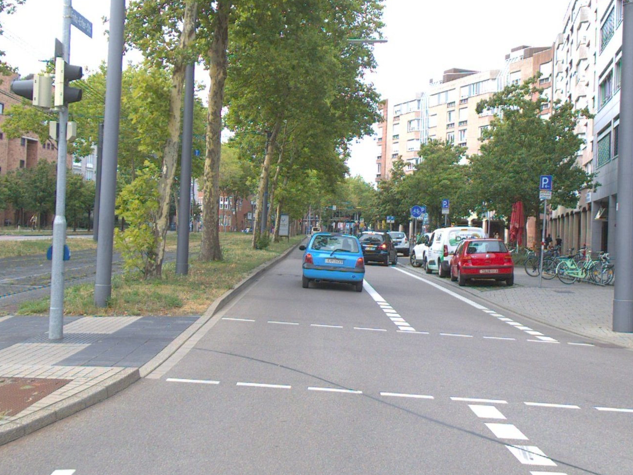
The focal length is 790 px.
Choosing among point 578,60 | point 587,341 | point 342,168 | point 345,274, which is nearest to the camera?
point 587,341

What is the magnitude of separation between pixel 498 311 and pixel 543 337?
13.6 feet

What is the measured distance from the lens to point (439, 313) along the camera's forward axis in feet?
53.7

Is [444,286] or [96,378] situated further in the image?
[444,286]

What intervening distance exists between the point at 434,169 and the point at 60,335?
4768 cm

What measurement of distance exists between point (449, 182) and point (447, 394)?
46162 millimetres

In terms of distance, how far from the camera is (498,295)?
21.3m

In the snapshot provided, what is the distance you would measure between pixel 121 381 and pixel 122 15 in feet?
25.2

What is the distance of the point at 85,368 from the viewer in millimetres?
8312

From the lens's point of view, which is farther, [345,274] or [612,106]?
[612,106]

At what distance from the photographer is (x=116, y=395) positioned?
6.97 meters

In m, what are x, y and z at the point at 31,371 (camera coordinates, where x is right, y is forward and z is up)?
(-2.78, 7.85, -1.24)

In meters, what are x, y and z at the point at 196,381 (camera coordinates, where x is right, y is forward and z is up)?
(-1.20, 7.95, -1.36)

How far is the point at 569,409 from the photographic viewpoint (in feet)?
25.0

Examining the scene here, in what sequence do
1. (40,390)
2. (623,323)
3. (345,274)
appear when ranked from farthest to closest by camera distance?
(345,274)
(623,323)
(40,390)

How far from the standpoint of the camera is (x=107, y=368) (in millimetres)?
8288

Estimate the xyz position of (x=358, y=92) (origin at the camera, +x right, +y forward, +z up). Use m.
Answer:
(2.43, 45.29, 7.94)

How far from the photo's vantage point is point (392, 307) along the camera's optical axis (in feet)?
54.9

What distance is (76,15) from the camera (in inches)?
408

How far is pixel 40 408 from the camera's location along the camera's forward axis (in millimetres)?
6228

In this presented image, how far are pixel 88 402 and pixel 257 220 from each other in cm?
3815

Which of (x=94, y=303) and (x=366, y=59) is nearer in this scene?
(x=94, y=303)

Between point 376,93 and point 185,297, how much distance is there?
105 ft
